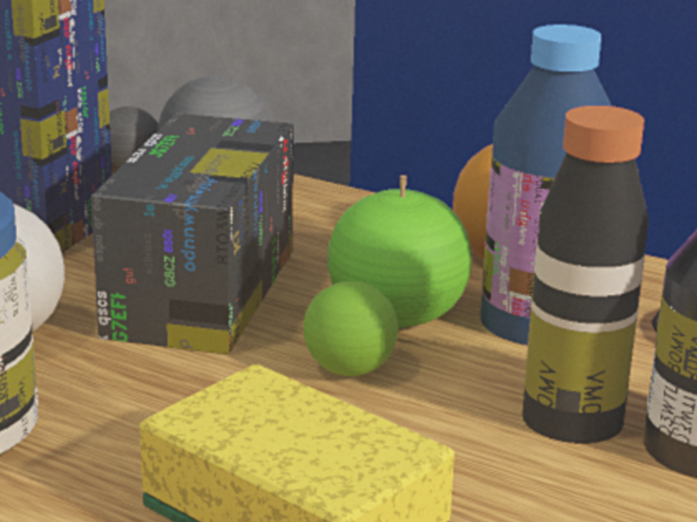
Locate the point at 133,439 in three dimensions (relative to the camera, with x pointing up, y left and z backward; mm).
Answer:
(-75, 90, -610)

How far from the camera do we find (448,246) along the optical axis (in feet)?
2.25

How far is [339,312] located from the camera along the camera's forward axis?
643 millimetres

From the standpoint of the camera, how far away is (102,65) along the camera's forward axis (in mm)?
787

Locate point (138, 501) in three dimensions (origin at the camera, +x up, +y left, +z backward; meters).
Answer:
(-0.094, 0.082, -0.568)

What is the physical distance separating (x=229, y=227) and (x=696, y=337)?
0.691 ft

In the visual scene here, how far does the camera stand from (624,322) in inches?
23.60

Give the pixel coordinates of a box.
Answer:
[193, 232]

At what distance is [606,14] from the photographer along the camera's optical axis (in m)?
1.08

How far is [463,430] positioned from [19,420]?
0.19 m

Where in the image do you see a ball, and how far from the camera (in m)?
[350, 328], 0.641 m

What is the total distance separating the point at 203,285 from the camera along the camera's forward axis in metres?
0.67

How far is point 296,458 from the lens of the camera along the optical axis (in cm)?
52.8

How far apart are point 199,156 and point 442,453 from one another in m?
0.24

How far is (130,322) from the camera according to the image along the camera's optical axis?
685mm
